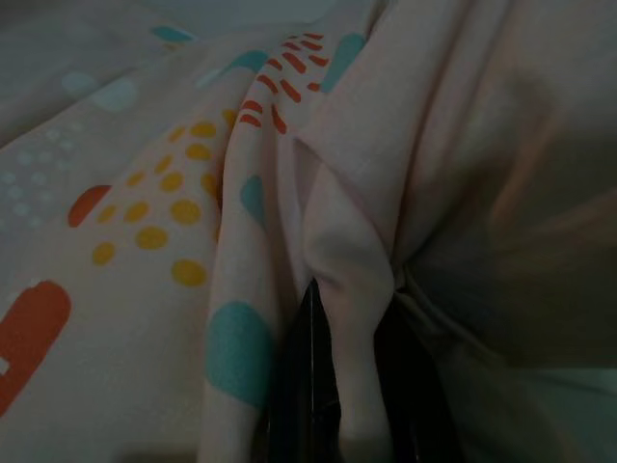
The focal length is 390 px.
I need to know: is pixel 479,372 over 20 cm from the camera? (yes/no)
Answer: no
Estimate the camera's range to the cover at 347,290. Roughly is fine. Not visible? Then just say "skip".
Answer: 7 cm
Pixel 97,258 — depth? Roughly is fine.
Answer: 9 cm
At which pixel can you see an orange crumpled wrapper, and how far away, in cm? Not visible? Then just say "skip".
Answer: skip
